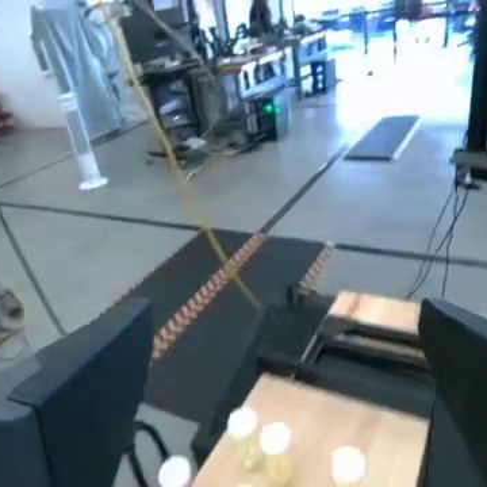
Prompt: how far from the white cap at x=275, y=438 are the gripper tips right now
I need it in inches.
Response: roughly 12.6 in

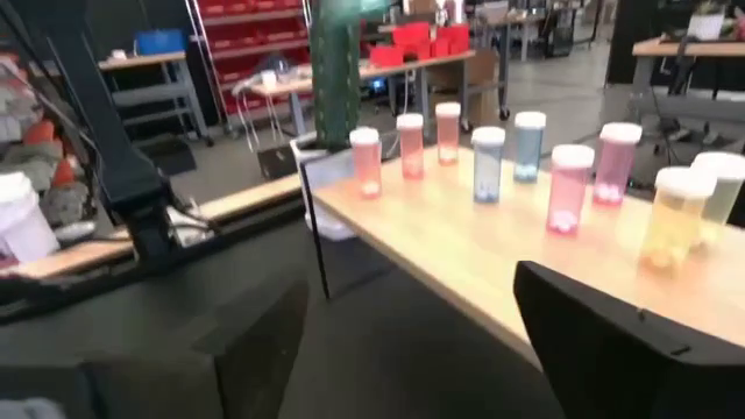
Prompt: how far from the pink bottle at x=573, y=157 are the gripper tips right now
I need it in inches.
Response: roughly 8.0 in

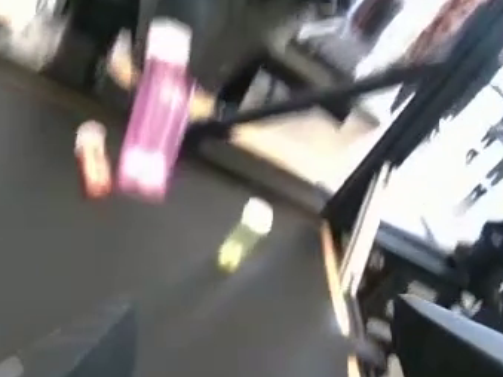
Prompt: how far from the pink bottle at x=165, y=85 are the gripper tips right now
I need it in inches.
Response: roughly 5.0 in

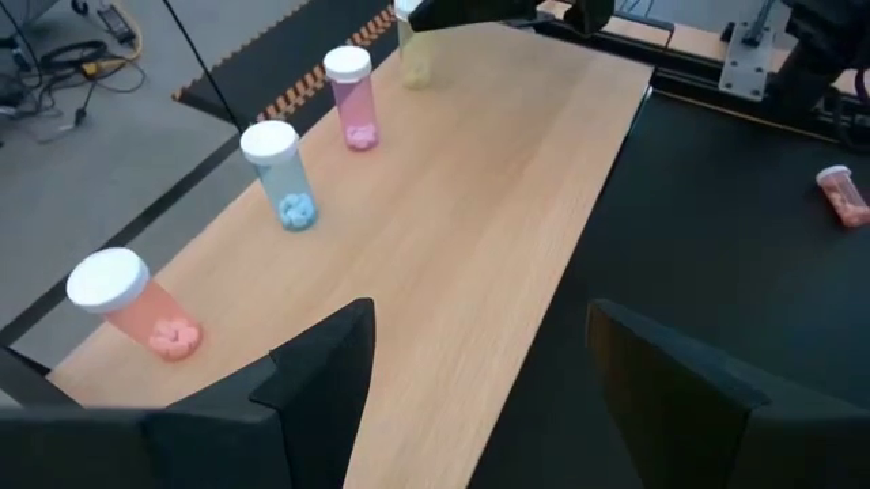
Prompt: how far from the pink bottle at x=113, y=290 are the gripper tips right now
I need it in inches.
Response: roughly 5.6 in

